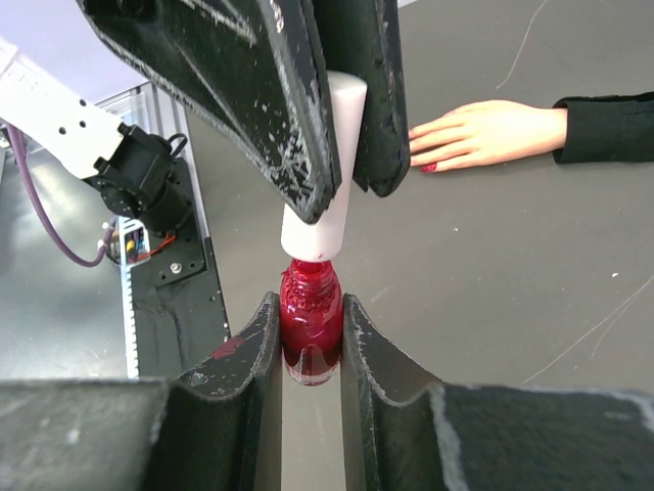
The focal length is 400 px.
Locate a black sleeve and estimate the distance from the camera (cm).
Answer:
(613, 128), 42.1 cm

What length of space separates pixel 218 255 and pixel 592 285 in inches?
16.74

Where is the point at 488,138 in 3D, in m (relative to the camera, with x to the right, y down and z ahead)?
(0.188, -0.128, 0.462)

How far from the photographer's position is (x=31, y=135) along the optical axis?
14.79 inches

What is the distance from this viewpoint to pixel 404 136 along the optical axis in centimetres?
9.0

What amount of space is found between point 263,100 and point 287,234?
36mm

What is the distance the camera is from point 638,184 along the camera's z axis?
435 mm

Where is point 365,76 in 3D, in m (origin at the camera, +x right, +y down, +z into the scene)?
(0.008, -0.037, 0.085)

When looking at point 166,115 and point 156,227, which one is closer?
point 156,227

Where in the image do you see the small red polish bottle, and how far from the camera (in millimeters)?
(309, 321), 115 millimeters

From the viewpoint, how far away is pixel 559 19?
56.4cm

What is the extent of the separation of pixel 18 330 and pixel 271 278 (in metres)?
0.35

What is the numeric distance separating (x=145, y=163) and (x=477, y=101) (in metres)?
0.42

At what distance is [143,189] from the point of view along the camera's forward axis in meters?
0.44

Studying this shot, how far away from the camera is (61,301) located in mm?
536

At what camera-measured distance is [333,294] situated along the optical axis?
119 mm

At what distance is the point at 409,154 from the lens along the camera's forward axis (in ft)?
0.30

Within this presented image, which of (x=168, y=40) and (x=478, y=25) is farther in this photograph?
(x=478, y=25)
